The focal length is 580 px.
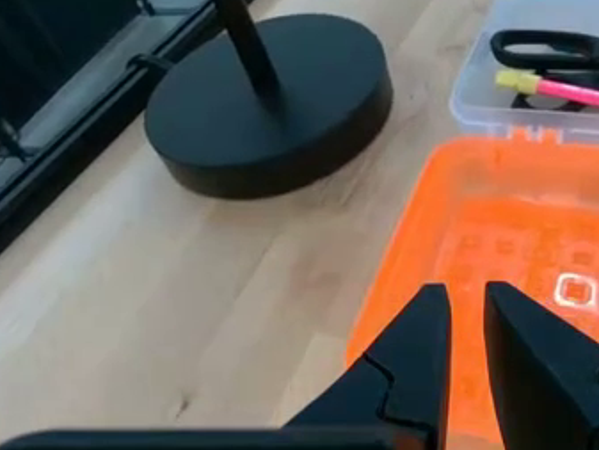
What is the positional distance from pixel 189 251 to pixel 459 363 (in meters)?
0.165

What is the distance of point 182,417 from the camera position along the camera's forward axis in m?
0.270

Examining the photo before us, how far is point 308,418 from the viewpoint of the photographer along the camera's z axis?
0.062m

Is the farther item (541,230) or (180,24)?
(180,24)

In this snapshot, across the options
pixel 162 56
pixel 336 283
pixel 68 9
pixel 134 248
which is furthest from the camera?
pixel 68 9

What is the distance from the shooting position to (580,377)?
0.064 metres

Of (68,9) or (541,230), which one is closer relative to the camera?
(541,230)

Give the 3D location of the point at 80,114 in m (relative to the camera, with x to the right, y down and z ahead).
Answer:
(-0.146, -0.076, 0.425)

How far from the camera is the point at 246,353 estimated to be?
27.9cm

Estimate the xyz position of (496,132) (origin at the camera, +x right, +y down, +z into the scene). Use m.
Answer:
(0.095, -0.045, 0.265)

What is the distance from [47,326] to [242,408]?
0.427ft

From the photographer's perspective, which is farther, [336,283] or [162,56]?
[162,56]

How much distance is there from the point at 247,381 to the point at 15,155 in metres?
2.261

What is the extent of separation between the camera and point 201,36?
1.529 ft

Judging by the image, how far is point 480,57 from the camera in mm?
331

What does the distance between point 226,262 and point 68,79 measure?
2296 mm

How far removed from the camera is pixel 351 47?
0.364 meters

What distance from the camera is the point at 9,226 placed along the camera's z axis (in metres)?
0.385

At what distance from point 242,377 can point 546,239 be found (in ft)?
0.501

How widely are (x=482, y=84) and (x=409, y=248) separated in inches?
5.58

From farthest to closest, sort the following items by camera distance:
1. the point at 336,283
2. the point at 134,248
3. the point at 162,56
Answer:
the point at 162,56, the point at 134,248, the point at 336,283

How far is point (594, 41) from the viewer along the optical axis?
0.300m

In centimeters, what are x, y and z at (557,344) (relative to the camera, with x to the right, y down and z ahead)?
(3.5, 1.6, 7.4)
